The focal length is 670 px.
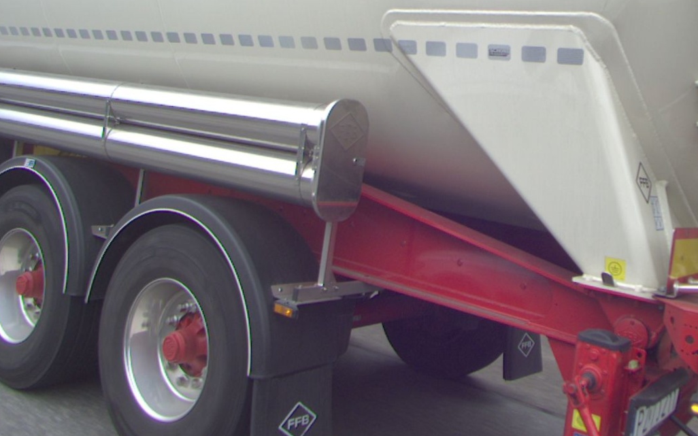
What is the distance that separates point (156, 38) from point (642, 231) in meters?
2.43

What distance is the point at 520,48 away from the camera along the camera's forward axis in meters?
2.08

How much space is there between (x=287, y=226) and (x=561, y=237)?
1459 millimetres

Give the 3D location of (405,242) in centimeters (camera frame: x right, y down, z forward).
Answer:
(25, 10, 287)

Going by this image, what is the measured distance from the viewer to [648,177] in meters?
2.08

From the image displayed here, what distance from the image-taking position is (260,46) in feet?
9.60

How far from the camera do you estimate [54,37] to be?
13.5 feet

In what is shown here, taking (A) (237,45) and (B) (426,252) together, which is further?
(A) (237,45)

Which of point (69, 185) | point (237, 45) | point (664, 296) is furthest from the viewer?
point (69, 185)

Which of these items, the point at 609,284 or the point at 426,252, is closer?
the point at 426,252

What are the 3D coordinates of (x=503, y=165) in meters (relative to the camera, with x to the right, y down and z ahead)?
(0.57, -0.18, 2.42)

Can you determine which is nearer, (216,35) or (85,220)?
(216,35)

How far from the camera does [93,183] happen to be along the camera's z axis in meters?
3.98

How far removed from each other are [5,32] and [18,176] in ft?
3.27

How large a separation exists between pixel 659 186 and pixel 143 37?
259 centimetres

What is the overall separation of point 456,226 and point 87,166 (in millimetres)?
2237

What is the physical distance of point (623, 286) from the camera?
12.0ft

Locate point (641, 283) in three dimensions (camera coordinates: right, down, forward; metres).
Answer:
(1.65, 0.37, 3.61)

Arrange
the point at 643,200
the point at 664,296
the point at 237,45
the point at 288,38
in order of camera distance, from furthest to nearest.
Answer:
the point at 664,296
the point at 237,45
the point at 288,38
the point at 643,200

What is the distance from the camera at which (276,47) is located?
288 cm

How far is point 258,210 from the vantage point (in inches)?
139

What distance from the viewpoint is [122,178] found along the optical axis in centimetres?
349

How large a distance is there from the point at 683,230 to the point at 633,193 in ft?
0.67
